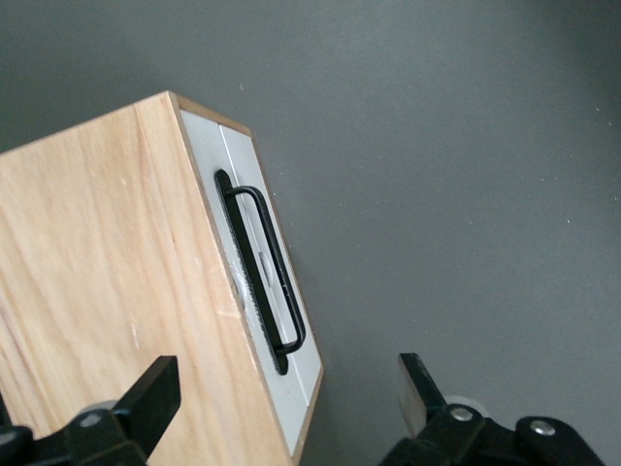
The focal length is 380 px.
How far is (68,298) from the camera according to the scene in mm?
332

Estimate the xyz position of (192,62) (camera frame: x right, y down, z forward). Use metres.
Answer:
(-0.162, -0.234, 0.502)

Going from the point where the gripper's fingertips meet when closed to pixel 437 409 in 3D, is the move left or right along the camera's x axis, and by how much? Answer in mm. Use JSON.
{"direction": "right", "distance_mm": 48}

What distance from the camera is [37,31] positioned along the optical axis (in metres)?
0.530

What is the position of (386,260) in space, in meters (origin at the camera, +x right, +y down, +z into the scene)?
(0.096, 0.031, 0.497)

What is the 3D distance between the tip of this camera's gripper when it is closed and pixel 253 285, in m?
0.196

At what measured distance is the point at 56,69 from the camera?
20.98 inches

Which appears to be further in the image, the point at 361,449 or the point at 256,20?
the point at 361,449

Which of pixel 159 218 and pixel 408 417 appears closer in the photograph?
pixel 408 417

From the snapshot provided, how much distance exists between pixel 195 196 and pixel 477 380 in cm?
43.2

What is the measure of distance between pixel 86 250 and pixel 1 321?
11.5 cm

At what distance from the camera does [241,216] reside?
36.2 cm

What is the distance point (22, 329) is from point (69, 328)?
0.048 metres

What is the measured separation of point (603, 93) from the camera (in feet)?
1.426

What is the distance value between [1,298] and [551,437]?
0.426m

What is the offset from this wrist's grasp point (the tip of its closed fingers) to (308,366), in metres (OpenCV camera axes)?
(0.004, 0.096, 0.297)

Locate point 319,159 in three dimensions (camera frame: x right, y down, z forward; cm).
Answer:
(0.8, -10.1, 49.4)

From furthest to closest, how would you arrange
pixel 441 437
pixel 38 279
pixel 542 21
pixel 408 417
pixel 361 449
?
pixel 361 449 > pixel 542 21 > pixel 38 279 > pixel 408 417 > pixel 441 437

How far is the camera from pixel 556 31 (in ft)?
1.424

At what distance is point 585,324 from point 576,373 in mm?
65

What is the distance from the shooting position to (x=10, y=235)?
333 millimetres

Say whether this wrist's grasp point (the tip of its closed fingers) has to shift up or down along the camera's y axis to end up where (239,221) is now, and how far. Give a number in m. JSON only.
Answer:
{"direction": "up", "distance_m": 0.077}

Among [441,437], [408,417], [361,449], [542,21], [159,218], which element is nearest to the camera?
[441,437]

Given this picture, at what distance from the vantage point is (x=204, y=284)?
1.021ft

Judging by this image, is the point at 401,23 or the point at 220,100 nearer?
the point at 401,23

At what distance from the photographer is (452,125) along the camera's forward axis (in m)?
0.464

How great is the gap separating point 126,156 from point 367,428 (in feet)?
1.525
